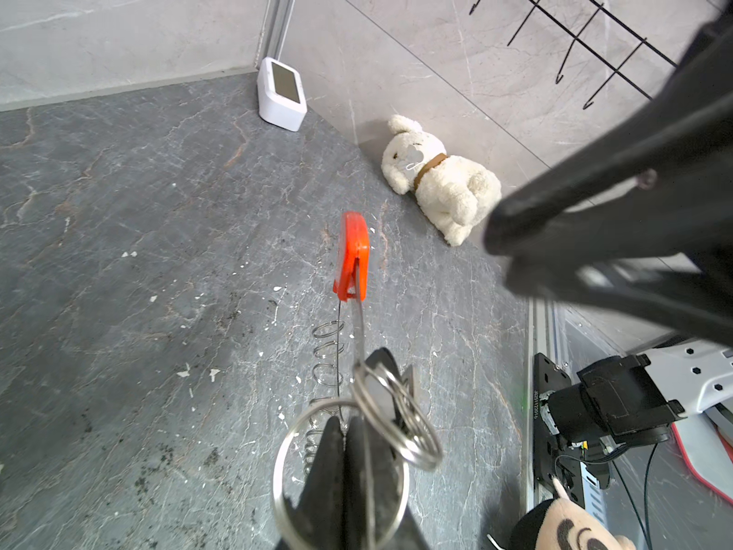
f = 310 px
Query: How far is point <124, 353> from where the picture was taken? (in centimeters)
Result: Approx. 25.6 cm.
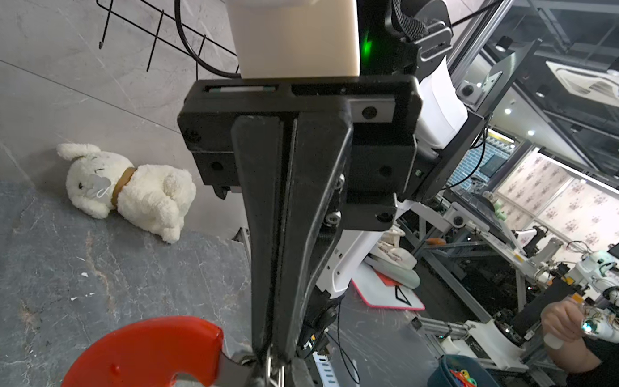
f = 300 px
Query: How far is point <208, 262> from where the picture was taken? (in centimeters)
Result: Approx. 62.2 cm.
